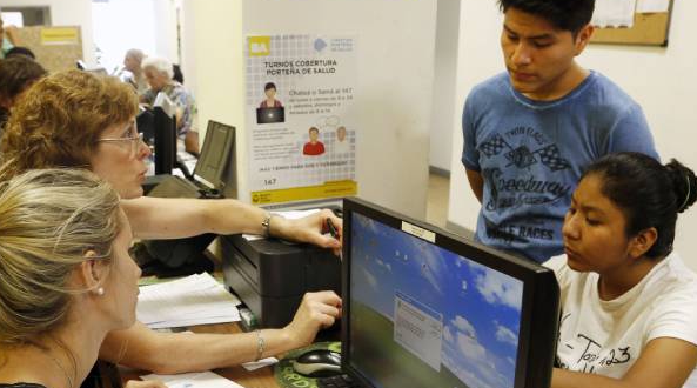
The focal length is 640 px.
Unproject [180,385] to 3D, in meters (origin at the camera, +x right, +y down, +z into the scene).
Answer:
(-0.33, 0.38, 1.24)

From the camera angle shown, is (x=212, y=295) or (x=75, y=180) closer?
(x=75, y=180)

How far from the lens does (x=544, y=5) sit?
1.45 m

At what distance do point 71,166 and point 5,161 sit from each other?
0.14 m

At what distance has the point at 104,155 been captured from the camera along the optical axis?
1.44 meters

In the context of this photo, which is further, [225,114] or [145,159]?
[225,114]

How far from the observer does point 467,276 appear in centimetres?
87

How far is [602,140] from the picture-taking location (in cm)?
154

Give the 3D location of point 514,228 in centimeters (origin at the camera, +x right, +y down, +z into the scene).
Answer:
(43, 9, 166)

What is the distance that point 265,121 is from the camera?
5.93 feet

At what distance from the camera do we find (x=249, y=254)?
5.00ft

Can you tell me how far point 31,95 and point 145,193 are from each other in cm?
76

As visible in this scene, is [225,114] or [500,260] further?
[225,114]

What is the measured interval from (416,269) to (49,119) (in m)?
0.90

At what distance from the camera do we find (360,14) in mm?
1886

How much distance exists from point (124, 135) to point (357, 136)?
2.43 feet

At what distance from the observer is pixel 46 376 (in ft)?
2.89

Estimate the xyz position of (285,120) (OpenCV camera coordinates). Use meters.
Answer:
(-0.18, -0.21, 1.83)

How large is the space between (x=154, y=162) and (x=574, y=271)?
1.71 m

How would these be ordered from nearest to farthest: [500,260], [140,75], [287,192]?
[500,260] → [287,192] → [140,75]

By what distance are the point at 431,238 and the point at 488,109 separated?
2.90 feet

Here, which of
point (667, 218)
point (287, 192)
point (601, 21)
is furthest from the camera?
point (601, 21)

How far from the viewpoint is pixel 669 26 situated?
2932mm
